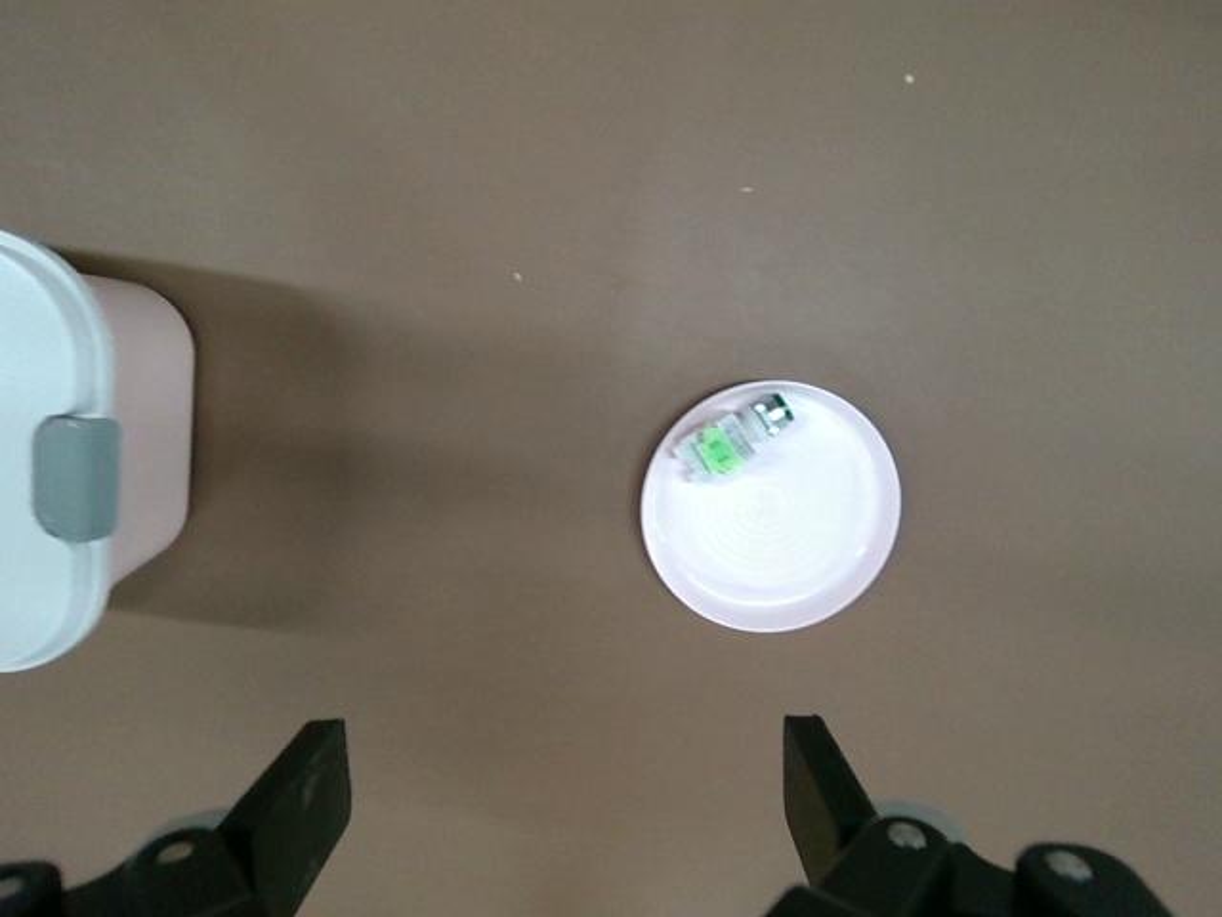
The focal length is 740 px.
I'd like the distance from the camera to the pink plate.
A: 0.056m B: 0.256m C: 0.120m D: 0.547m
-> D: 0.547m
I'd like the distance from the camera to the box.
A: 0.201m B: 0.369m
-> B: 0.369m
Teleop here, how wide is the pink plate so I can set the jaws?
A: 0.646m B: 0.186m C: 0.100m D: 0.347m
-> B: 0.186m
